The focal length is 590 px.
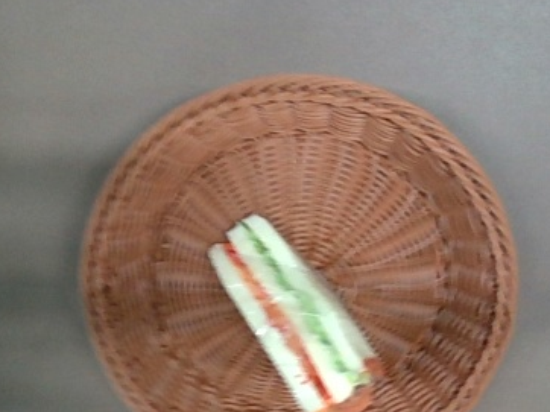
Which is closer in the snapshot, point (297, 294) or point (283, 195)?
point (297, 294)

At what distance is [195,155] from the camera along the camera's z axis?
1.322 feet

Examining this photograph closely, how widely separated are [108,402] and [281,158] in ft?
0.823

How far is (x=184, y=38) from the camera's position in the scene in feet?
1.342

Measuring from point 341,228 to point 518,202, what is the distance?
0.131m

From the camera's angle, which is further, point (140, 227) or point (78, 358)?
point (78, 358)

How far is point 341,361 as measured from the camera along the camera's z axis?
33.0 centimetres

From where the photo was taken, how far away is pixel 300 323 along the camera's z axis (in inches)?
13.79

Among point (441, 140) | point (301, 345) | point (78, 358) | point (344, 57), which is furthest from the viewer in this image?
point (78, 358)

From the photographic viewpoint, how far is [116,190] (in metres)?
0.382

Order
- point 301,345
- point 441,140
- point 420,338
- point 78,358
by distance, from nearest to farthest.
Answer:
point 301,345 → point 441,140 → point 420,338 → point 78,358

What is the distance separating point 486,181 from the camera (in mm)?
369

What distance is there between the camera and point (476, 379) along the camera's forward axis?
0.401 meters

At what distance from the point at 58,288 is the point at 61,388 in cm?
9.0

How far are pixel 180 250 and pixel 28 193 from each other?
12.0cm

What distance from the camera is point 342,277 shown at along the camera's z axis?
428mm

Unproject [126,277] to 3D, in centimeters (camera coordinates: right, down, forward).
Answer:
(-10.5, 5.1, 41.5)

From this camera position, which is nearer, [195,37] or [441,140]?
[441,140]

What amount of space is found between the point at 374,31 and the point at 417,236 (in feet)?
0.468

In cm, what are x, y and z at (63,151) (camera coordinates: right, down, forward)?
(-15.3, -3.9, 43.1)

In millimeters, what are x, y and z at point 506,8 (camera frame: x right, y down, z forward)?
(152, -128, 396)

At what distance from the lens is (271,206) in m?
0.420

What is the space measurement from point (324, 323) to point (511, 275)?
0.436 ft
